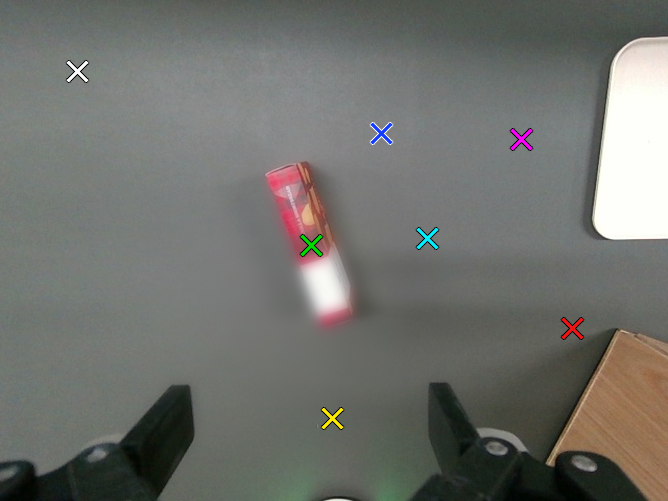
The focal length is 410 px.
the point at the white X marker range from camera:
56.4 cm.
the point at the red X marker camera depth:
62.6 cm.
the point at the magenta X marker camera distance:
56.3 cm.
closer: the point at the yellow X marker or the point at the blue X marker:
The point at the blue X marker.
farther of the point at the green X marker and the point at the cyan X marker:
The point at the cyan X marker.
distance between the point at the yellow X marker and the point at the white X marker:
65.0 cm.
